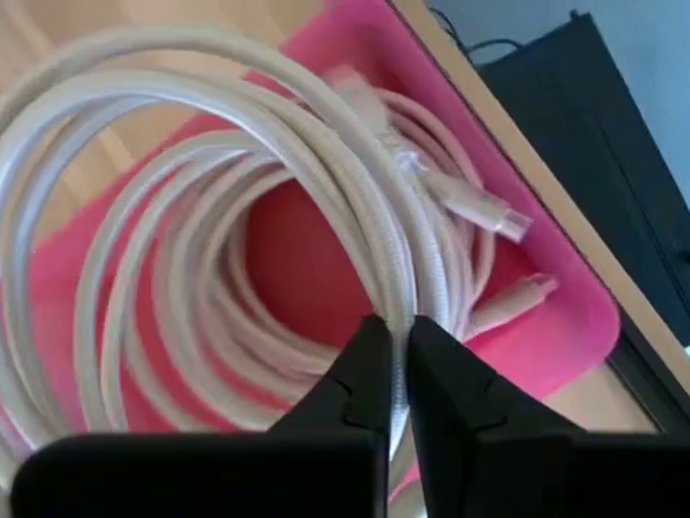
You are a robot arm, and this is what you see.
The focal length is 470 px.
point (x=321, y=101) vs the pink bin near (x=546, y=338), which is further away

Probably the pink bin near (x=546, y=338).

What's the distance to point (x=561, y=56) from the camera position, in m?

0.569 metres or so.

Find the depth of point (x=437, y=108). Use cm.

20.2 centimetres, roughly.

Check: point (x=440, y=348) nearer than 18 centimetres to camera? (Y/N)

Y

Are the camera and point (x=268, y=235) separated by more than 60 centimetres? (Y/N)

N

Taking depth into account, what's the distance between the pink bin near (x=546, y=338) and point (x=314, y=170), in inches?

Looks like 5.9 inches.

